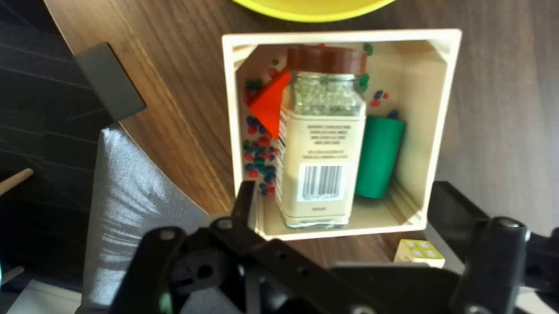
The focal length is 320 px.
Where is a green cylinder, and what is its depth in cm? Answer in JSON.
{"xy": [380, 157], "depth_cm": 23.7}
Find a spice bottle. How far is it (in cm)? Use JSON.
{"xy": [320, 148], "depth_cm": 17.1}
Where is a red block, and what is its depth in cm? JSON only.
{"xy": [270, 104], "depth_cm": 20.2}
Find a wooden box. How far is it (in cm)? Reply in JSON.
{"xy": [343, 36], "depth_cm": 17.1}
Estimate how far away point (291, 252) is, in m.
0.092
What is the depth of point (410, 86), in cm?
23.1
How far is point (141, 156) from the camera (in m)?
0.937
